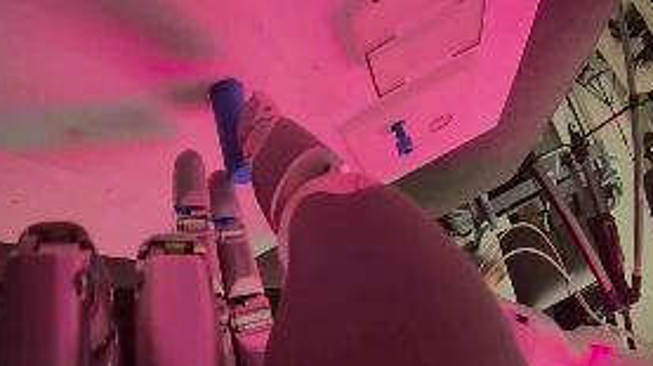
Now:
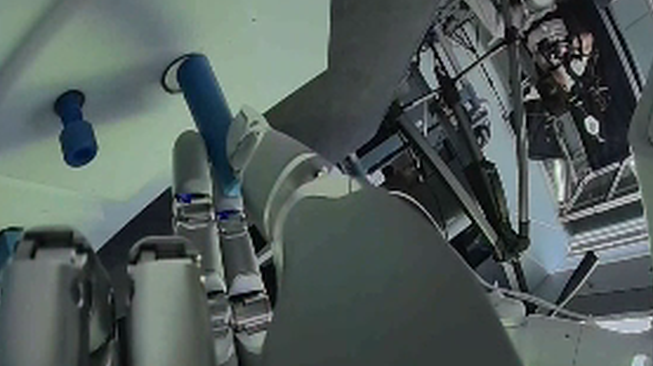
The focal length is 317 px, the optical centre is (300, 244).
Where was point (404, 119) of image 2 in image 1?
[538, 168]
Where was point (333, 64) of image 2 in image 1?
[501, 125]
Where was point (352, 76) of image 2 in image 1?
[510, 132]
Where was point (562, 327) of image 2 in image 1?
[651, 359]
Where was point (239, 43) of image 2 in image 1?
[464, 112]
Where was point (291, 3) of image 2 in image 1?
[492, 94]
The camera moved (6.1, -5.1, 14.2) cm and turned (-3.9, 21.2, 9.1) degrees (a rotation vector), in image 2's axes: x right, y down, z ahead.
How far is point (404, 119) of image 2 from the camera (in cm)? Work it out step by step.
Same point in image 1: (538, 168)
Lens distortion: too large to triangulate
Depth by eye ≈ 57.2 cm
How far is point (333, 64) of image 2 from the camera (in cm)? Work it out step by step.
Same point in image 1: (501, 125)
Lens distortion: too large to triangulate
Depth by eye ≈ 24.1 cm
